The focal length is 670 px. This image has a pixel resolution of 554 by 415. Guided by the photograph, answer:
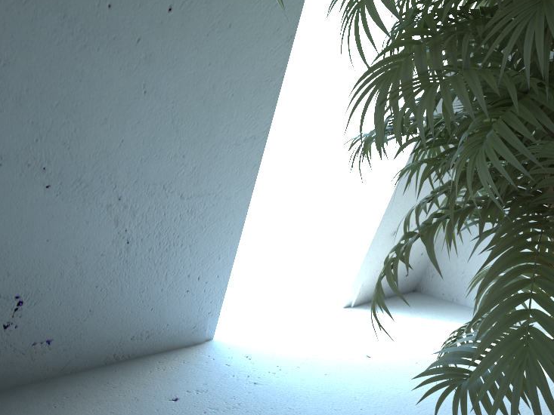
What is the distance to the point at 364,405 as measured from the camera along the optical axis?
215 cm

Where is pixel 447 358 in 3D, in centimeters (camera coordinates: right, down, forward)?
(27, 24, 111)

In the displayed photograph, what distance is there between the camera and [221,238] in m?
2.45

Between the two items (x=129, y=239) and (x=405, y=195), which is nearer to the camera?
(x=129, y=239)

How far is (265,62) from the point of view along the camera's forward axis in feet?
6.51

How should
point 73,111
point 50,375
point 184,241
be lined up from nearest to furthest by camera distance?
point 73,111 → point 184,241 → point 50,375

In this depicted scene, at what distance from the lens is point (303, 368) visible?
2.49m

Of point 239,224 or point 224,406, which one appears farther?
point 239,224

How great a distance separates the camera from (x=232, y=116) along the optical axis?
6.79 feet

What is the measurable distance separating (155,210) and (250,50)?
24.7 inches

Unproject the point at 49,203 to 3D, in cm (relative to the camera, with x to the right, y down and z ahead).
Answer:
(-68, -1, 198)

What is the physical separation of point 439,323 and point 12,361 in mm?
1714

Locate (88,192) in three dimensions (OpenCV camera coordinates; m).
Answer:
(-0.58, -0.05, 2.01)

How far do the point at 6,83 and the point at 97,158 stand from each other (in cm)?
37

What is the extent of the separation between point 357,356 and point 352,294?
60 centimetres

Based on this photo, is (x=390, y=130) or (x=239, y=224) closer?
(x=390, y=130)

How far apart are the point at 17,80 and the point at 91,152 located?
0.33 metres

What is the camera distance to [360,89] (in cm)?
94

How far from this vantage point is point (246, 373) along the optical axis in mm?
2483

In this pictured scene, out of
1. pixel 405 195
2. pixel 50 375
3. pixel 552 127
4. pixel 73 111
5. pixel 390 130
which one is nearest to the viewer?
pixel 552 127

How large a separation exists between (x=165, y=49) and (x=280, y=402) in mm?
1188

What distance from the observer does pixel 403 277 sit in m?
3.26

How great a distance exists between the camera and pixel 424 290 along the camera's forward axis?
3339mm
